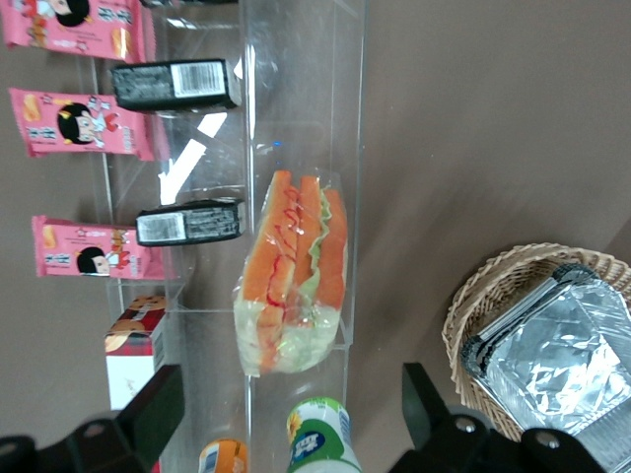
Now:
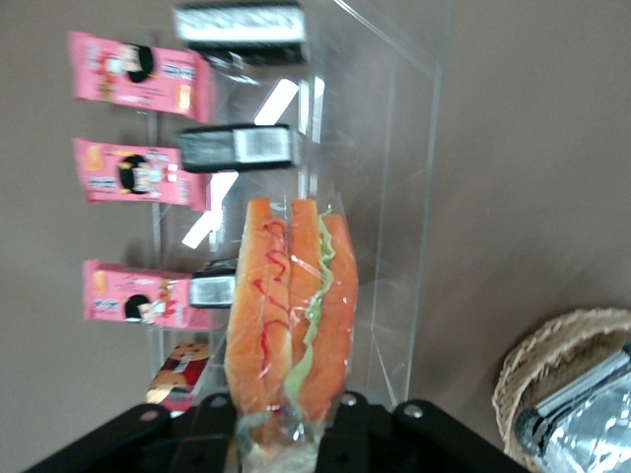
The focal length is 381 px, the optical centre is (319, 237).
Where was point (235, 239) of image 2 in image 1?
[187, 192]
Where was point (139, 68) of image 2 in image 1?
[68, 10]
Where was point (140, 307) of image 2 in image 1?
[93, 260]
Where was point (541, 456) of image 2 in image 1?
[483, 376]
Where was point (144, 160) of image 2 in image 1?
[84, 108]
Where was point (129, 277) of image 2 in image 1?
[79, 230]
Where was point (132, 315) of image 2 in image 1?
[86, 269]
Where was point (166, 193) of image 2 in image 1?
[110, 142]
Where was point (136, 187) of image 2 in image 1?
[78, 137]
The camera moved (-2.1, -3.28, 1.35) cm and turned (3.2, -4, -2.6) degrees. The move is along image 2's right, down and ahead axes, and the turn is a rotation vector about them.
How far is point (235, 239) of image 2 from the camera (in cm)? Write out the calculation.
In image 1: (187, 192)
Lens distortion: small
Without the rotation = (187, 192) rotated by (-3.2, 4, 2.6) degrees = (218, 209)
Disparity in y = 209 - 239 = -30 px
Pixels from centre = 209 - 237 = -28 px
Depth = (focal length * move down - pixels from centre * move ahead) / disparity = (381 * (-3.28) - (-28) * 1.35) / (-30) = (-1249.68 - (-37.8)) / (-30) = -1211.88 / (-30) = 40.4 cm
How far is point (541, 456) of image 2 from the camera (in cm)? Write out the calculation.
In image 1: (483, 376)
Lens distortion: small
Without the rotation = (483, 376) rotated by (-3.2, 4, 2.6) degrees = (512, 414)
Disparity in y = 414 - 456 = -42 px
Pixels from centre = 414 - 237 = 177 px
Depth = (focal length * move down - pixels from centre * move ahead) / disparity = (381 * (-3.28) - 177 * 1.35) / (-42) = (-1249.68 - 238.95) / (-42) = -1488.63 / (-42) = 35.4 cm
